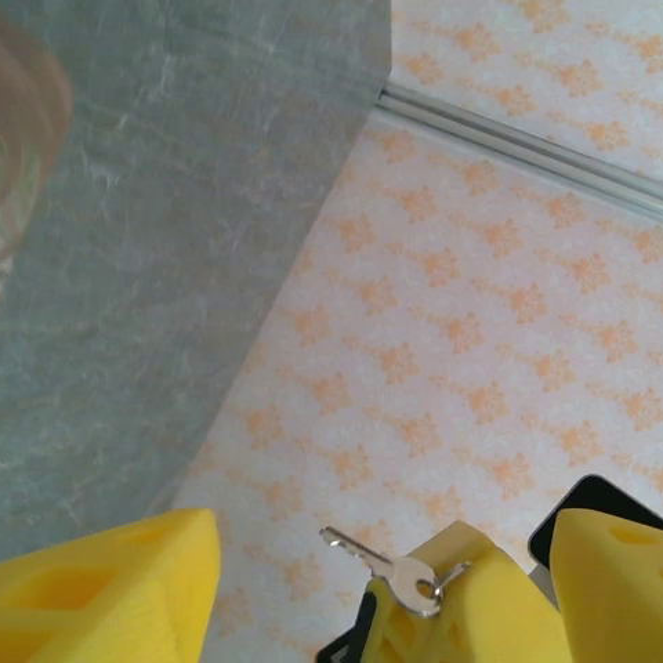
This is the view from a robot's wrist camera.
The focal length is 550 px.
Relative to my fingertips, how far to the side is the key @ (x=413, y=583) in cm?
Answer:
right by 0.7
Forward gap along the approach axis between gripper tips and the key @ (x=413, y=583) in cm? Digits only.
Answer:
1.7
